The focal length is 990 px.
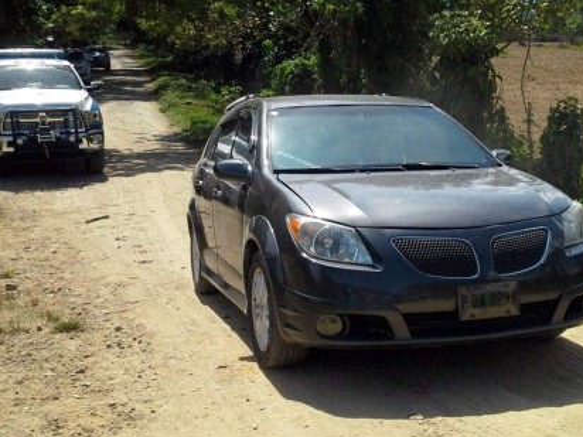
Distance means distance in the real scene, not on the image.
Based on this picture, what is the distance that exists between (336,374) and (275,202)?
1130mm

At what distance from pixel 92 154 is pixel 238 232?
1066 cm

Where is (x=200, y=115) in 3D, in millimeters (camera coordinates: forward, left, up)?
(28059, 2581, 2925)

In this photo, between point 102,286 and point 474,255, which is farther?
point 102,286

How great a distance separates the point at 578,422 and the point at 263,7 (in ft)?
61.0

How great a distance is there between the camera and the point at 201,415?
5535mm

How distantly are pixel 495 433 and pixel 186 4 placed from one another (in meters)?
18.3

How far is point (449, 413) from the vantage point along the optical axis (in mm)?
5339

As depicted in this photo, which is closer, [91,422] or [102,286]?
[91,422]

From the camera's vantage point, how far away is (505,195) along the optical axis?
600 cm

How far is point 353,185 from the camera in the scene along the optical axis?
243 inches

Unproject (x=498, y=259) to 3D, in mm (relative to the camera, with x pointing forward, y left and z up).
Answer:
(5595, -1185, -235)

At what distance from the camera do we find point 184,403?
575 centimetres

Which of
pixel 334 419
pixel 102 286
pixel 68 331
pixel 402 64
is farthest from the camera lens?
pixel 402 64

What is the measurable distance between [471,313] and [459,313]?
72mm

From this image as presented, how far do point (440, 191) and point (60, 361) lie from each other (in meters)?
2.79

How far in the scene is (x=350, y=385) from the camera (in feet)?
19.4

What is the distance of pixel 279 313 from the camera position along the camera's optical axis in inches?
230

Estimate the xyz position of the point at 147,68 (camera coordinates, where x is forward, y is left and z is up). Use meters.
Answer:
(57.19, 8.26, 8.64)

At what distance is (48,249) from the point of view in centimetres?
1081

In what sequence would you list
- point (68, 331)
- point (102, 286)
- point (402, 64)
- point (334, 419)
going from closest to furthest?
1. point (334, 419)
2. point (68, 331)
3. point (102, 286)
4. point (402, 64)

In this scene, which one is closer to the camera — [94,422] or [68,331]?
[94,422]

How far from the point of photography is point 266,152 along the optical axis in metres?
6.78
